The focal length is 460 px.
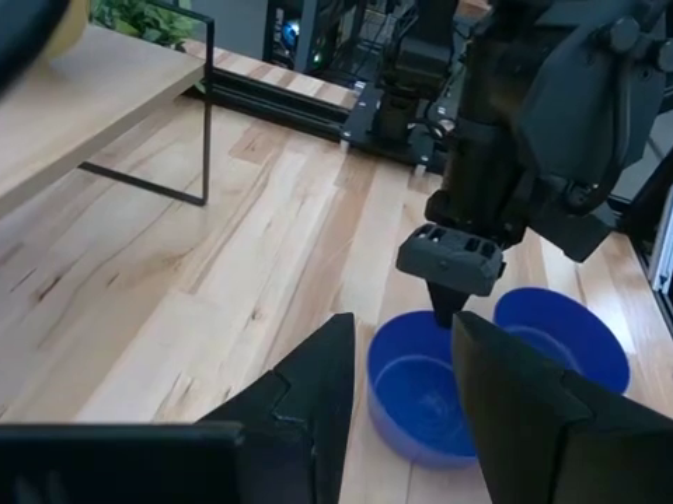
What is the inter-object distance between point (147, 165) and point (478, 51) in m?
0.391

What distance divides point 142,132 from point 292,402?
1.857 feet

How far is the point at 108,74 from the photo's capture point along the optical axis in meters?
0.330

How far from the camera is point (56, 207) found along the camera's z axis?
0.436 metres

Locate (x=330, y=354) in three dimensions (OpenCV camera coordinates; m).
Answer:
(-0.001, 0.018, 0.080)

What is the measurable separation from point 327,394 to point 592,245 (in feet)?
0.912

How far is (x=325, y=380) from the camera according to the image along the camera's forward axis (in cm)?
7.0

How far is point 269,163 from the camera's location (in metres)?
0.561

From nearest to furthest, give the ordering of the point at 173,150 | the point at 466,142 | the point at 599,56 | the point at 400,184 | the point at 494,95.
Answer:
1. the point at 599,56
2. the point at 494,95
3. the point at 466,142
4. the point at 173,150
5. the point at 400,184

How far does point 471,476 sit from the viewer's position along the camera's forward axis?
31.9 centimetres

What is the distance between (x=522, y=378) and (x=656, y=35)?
221 millimetres

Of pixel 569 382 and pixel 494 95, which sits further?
pixel 494 95

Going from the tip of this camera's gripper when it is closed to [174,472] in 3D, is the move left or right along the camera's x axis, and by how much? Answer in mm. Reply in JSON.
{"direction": "left", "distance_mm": 30}

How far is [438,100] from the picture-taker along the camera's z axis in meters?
0.584

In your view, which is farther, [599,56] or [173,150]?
[173,150]

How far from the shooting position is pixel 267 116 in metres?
0.637

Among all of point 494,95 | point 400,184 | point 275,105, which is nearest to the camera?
point 494,95

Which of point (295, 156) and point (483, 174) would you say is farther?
point (295, 156)

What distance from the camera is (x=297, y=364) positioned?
0.250 feet

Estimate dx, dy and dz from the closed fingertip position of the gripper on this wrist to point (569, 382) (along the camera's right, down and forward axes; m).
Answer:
(0.019, 0.000, -0.041)

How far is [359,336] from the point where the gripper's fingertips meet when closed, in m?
0.291

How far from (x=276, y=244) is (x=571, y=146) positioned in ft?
0.998

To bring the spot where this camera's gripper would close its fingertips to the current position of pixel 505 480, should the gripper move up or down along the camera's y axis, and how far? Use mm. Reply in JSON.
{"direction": "down", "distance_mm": 19}

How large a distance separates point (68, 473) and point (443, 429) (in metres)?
0.345

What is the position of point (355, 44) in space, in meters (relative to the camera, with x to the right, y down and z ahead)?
(0.122, -1.309, 2.859)

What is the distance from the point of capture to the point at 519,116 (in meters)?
0.209

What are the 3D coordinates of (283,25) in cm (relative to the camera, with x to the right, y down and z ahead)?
(-27.3, -118.9, 240.9)
